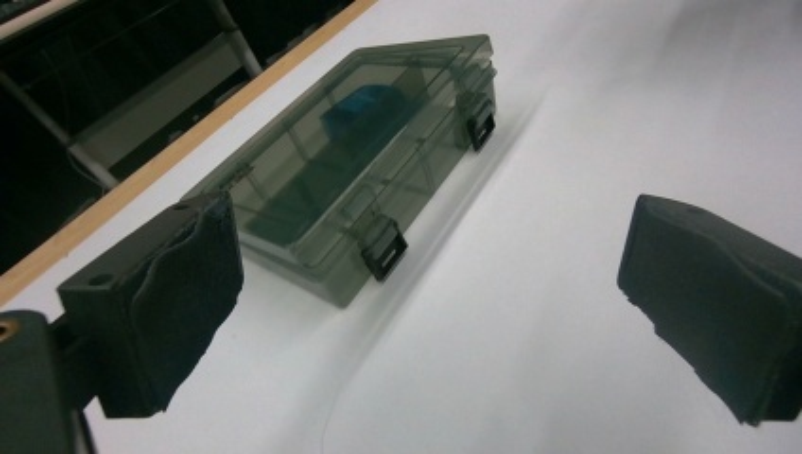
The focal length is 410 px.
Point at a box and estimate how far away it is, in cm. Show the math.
Location: (335, 174)
Opposite edges: (259, 260), (488, 59)
Size in the image = √((488 − 259)² + (260 − 59)²) = 305 px
Actual size ≈ 19.7 cm
Distance from the camera = focal length × actual size ÷ size in the image = 410 × 19.7 ÷ 305 = 26.5 cm
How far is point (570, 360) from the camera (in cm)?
17.7
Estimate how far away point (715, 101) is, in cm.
25.8
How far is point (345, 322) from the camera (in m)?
0.22
